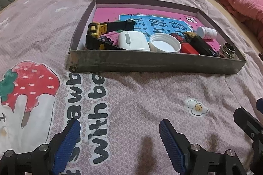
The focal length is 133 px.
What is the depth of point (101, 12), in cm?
28.4
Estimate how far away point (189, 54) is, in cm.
15.4
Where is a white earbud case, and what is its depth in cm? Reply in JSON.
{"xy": [133, 41], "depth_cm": 18.0}
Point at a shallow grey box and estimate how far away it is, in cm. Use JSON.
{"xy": [157, 64], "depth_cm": 17.2}
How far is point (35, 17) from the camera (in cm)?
26.7
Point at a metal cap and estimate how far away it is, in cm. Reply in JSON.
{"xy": [228, 49], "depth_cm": 17.0}
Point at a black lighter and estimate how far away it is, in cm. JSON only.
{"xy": [200, 45], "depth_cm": 18.9}
